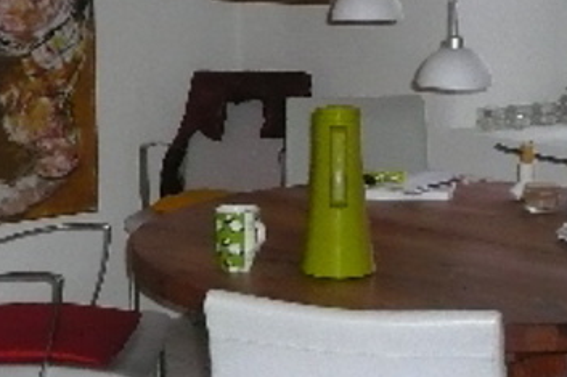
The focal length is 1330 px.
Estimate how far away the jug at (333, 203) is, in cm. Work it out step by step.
Endpoints: (338, 104), (338, 281)
Actual size ≈ 29.8 cm
Apparent size = 281 - 104 = 177 px
Depth = focal length * actual size / apparent size = 1330 * 29.8 / 177 = 223.9 cm
